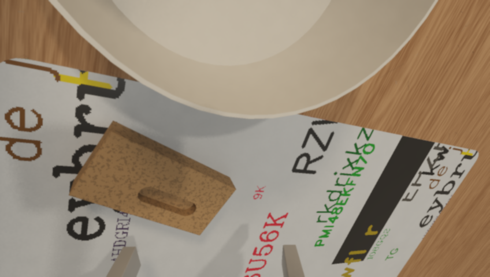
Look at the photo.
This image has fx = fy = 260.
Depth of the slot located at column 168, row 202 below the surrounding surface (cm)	0.5 cm
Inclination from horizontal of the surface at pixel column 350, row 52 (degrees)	84°
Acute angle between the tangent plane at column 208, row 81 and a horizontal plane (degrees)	81°
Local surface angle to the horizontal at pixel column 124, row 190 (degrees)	0°
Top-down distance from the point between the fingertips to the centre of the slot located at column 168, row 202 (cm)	2.6 cm
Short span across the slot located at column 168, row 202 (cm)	0.9 cm
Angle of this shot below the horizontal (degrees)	56°
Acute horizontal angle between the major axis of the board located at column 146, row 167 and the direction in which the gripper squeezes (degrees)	40°
